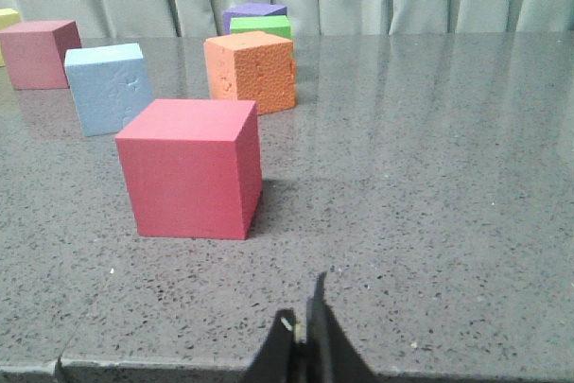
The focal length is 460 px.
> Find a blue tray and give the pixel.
Not in the image.
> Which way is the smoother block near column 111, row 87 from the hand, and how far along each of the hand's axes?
Left 0.157m, up 0.035m, forward 0.299m.
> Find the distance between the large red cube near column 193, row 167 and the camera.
0.238m.
